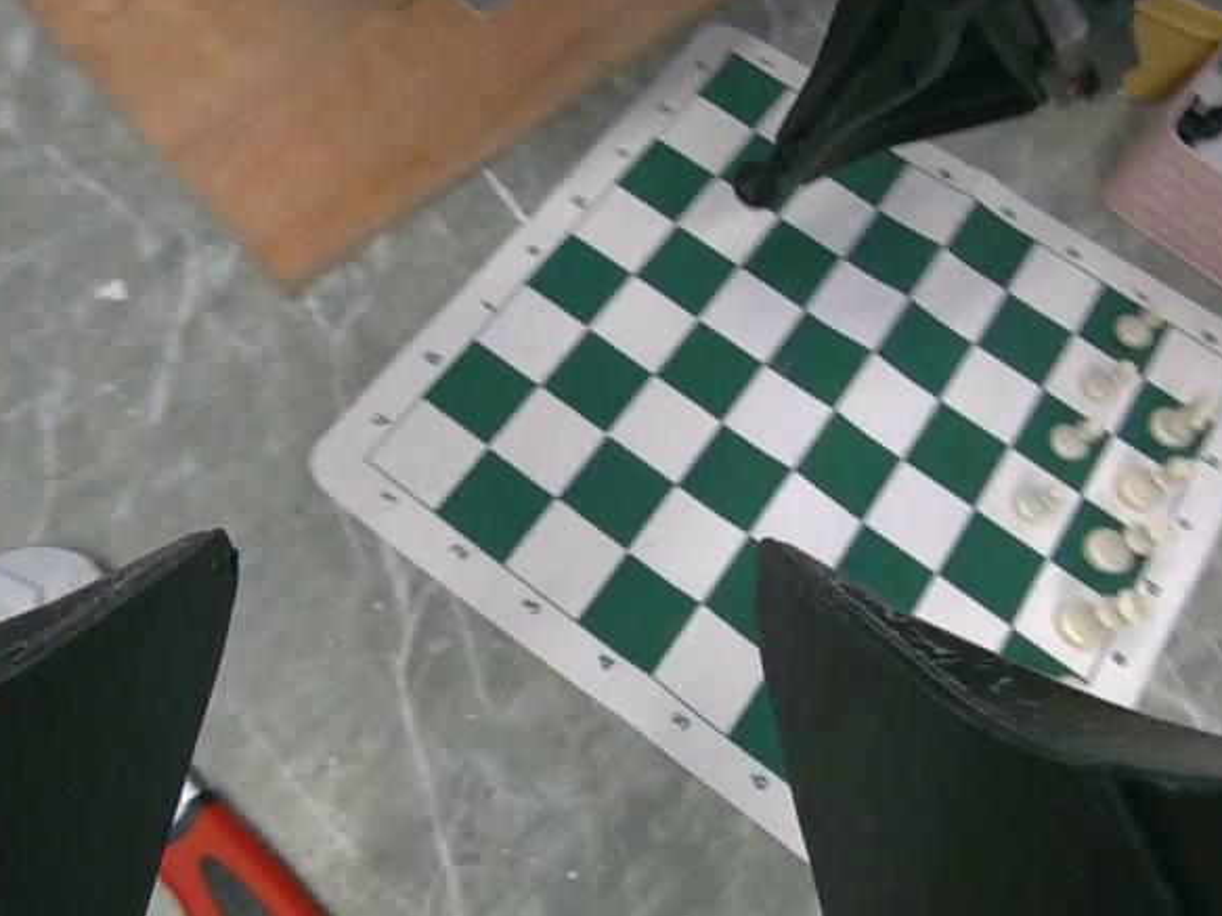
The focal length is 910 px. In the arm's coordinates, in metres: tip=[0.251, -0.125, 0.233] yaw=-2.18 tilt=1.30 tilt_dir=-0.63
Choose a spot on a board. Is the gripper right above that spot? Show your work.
Board: pixel (711, 374)
Going straight down, the gripper lands at: (477, 724)
Offset right in the picture ≈ 0.101 m
Offset up in the picture ≈ 0.154 m
Picture right, in the arm's axes = (cos(yaw), sin(yaw)) = (cos(-2.18), sin(-2.18)) = (-0.572, -0.820)
Picture up, in the arm's axes = (-sin(yaw), cos(yaw)) = (0.820, -0.572)
Move = offset right × picture right + offset up × picture up = 0.101 × (-0.572, -0.820) + 0.154 × (0.820, -0.572) = (0.069, -0.171) m
Goal = tip + move = (0.251, -0.125) + (0.069, -0.171) = (0.320, -0.296) m
Length of the move = √(0.069² + (-0.171)²) = 0.184 m
Lined up (within 0.02 m)? 0.184 ≥ 0.02, so no
